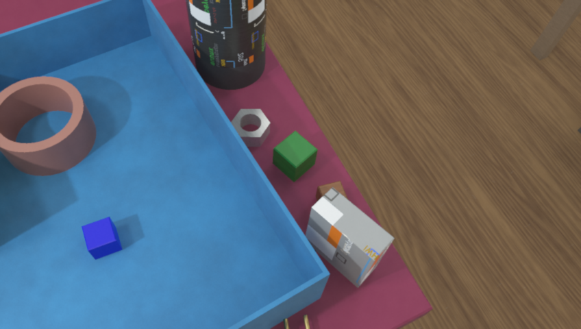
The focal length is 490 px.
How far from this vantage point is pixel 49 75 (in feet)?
1.949

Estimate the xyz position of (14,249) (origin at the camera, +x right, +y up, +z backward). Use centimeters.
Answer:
(-27.2, -8.4, -48.2)

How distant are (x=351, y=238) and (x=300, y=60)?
4.573 ft

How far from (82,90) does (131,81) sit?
0.058 m

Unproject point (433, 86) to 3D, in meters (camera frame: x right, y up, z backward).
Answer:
(0.502, 0.276, -1.727)

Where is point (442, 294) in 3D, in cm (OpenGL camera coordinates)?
(41.9, -35.7, -134.9)

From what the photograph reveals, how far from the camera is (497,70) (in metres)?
1.783

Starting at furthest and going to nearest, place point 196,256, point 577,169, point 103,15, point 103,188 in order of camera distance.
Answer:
point 577,169 > point 103,15 > point 103,188 > point 196,256

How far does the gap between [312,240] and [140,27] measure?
13.73 inches

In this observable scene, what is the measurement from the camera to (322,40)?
71.16 inches

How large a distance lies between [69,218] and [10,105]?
0.461 ft

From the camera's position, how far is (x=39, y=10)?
0.651 metres

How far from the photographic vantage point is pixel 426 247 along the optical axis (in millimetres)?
1417

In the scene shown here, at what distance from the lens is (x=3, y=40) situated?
53.0 cm

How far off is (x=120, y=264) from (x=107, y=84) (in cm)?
23.0

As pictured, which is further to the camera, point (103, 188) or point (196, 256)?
point (103, 188)

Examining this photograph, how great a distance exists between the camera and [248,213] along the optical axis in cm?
51.7

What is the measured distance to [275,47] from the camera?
5.823 ft

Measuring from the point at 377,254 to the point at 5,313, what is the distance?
1.127 ft

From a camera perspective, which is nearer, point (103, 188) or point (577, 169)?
point (103, 188)

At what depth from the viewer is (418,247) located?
141.5 centimetres

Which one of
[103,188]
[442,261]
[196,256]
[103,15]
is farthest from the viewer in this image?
[442,261]
